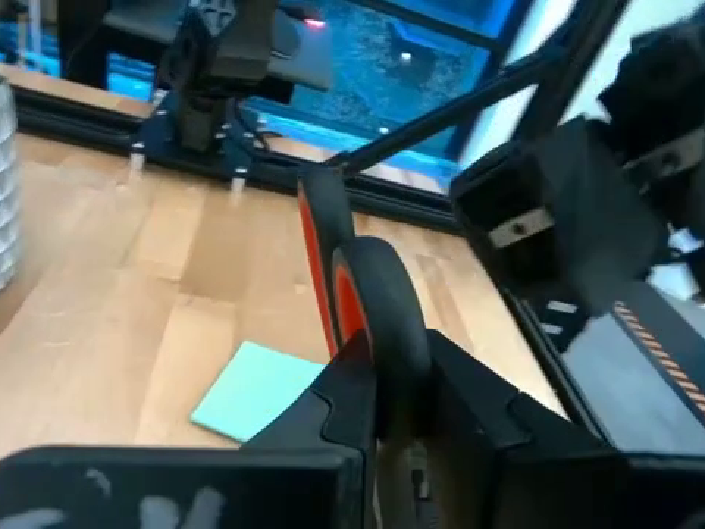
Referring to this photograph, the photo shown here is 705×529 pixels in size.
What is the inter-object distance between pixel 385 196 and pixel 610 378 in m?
1.480

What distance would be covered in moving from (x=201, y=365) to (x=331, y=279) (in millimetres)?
226

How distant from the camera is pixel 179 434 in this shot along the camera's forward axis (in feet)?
0.887

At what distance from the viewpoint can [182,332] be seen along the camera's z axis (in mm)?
330

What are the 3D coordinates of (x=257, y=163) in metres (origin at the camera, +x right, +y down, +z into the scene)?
(-0.107, -0.113, 0.533)

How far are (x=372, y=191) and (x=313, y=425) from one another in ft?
1.747

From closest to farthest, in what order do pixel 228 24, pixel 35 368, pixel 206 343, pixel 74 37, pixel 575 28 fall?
1. pixel 35 368
2. pixel 206 343
3. pixel 228 24
4. pixel 575 28
5. pixel 74 37

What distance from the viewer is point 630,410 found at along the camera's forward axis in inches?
61.81

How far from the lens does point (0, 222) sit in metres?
0.276

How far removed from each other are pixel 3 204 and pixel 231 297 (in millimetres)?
162

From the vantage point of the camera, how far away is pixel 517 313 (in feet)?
1.643

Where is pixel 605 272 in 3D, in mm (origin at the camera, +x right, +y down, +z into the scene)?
(70, 2, 134)

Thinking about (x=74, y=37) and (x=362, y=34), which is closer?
(x=74, y=37)

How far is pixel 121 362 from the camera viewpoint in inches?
11.61

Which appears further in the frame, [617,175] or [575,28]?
[575,28]

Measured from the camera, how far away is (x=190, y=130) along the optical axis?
49.6 cm

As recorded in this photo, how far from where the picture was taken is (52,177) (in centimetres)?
42.4

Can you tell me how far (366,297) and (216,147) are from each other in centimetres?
47.6

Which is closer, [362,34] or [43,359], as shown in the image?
[43,359]

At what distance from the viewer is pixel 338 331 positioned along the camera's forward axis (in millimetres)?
119

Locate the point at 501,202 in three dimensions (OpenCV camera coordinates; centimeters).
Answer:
(6.6, -2.8, 21.5)

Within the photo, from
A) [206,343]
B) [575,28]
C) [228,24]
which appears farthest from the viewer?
[575,28]

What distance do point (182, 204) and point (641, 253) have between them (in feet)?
1.317
